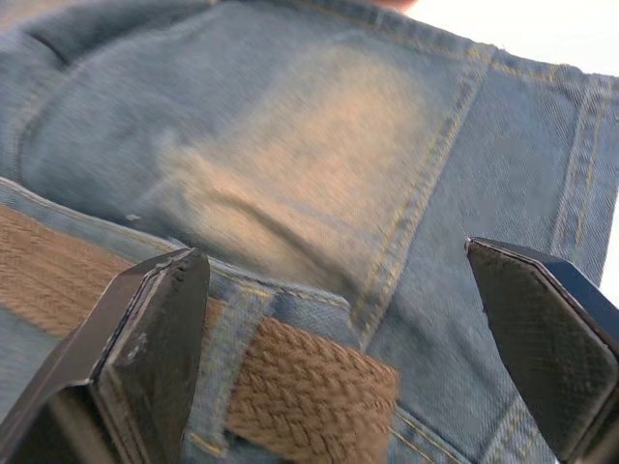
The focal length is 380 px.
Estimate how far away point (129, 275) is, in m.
0.075
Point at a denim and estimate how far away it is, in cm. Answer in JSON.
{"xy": [325, 144], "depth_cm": 20.9}
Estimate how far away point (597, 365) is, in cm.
5.9
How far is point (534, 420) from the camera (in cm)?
7.5
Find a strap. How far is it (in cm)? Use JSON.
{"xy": [310, 400], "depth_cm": 9.4}
